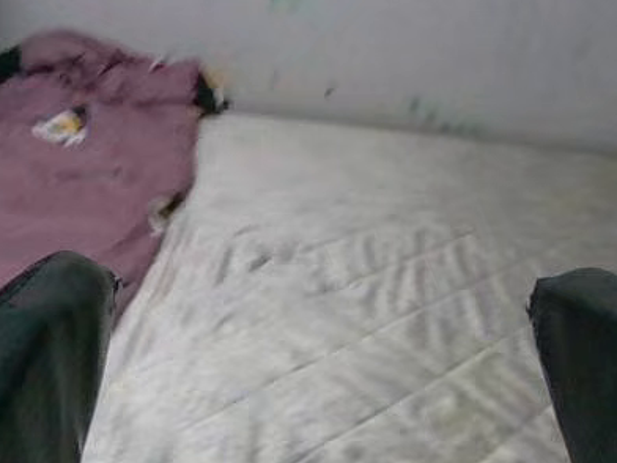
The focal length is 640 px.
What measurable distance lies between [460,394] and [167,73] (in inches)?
34.07

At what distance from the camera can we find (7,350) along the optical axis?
65 millimetres

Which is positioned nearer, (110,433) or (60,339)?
(60,339)

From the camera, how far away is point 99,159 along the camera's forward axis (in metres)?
1.00

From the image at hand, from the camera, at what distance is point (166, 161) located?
103.1cm

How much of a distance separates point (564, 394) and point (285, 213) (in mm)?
893

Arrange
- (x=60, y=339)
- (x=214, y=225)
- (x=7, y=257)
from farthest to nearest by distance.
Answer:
(x=214, y=225) → (x=7, y=257) → (x=60, y=339)

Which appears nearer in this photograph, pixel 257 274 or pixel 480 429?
pixel 480 429

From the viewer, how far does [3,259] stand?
75.5cm

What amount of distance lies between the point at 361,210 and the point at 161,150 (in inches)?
13.58

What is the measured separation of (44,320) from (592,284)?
7.5 centimetres

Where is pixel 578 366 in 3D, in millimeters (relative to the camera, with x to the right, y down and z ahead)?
(38, 19, 91)

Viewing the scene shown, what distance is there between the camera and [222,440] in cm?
58.2

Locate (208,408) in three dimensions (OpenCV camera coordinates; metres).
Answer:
(-0.098, 0.173, 0.614)

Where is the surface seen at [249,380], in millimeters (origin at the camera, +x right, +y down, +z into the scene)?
(-62, 154, 655)

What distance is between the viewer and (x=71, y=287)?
0.267 feet

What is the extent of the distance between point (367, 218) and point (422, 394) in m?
0.38

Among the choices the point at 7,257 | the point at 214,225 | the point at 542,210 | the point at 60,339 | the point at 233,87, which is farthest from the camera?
the point at 233,87

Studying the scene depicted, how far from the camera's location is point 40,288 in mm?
78

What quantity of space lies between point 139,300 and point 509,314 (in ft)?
1.50

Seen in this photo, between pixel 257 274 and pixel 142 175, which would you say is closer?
pixel 257 274

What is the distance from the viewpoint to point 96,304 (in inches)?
3.49

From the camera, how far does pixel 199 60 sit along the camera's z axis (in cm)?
133.2
